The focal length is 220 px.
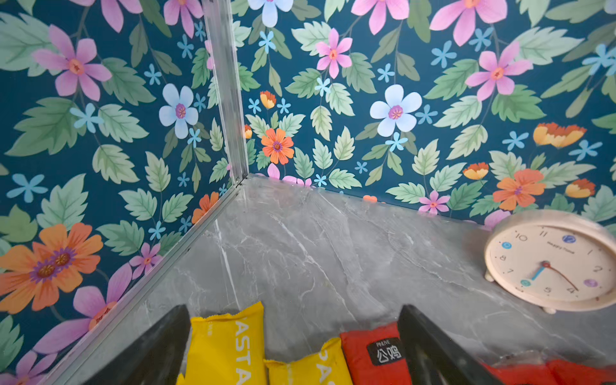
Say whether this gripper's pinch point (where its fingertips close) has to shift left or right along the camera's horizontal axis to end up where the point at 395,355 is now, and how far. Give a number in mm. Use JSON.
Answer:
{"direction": "right", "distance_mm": 112}

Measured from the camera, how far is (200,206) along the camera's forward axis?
1.637ft

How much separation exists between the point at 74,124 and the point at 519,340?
60.9cm

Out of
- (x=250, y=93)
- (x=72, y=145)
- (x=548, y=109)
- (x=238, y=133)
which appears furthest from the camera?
(x=238, y=133)

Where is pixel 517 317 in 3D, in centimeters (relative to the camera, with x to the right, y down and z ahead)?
(30.6, 15.8, 29.5)

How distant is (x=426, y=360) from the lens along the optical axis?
7.8 centimetres

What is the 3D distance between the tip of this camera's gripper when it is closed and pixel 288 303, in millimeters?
230

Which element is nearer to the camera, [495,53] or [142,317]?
[142,317]

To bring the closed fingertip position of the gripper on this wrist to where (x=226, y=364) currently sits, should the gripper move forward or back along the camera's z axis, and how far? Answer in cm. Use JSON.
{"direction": "forward", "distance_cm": 13.3}

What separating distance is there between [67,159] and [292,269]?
0.323 meters

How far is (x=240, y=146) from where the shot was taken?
555 millimetres

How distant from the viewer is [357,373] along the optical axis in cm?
23.0

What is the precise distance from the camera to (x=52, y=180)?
25.0 cm

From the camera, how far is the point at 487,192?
426 mm

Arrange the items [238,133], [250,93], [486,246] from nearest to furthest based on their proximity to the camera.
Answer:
[486,246]
[250,93]
[238,133]

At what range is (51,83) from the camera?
0.234m

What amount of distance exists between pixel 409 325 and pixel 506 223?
33.4 centimetres

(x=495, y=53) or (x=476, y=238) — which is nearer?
(x=495, y=53)

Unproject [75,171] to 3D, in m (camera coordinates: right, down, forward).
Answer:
(-0.276, -0.028, 0.269)

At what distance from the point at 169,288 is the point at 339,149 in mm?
398

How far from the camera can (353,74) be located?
1.315 ft

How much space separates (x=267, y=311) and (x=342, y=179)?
32.6cm

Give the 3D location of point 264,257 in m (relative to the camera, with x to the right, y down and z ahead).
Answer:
(-0.054, 0.098, 0.364)

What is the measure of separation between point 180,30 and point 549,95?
1.966ft

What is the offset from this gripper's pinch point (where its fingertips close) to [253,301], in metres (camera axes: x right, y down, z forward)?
(-0.060, 0.091, 0.211)

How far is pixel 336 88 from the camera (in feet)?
1.385

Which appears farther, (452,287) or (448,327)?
(452,287)
